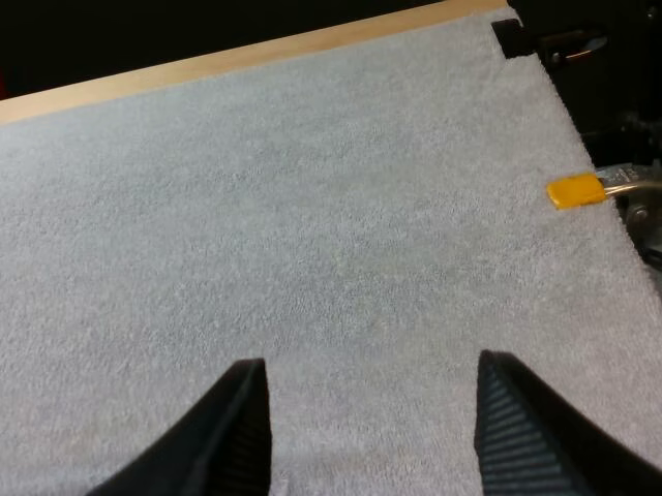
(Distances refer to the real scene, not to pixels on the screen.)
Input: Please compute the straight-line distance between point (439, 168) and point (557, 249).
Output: It's about 12.2 centimetres.
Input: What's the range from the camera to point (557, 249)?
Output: It's 41.2 centimetres away.
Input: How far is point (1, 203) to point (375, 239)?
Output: Looks like 37.9 centimetres.
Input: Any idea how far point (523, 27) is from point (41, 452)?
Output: Somewhere around 54.8 centimetres.
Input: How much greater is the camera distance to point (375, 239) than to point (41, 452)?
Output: Something like 6.6 centimetres.
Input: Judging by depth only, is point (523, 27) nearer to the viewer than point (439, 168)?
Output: no
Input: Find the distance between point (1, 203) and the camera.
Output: Maybe 60.3 centimetres.
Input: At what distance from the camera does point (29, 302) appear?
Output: The camera is 49.2 centimetres from point (29, 302).
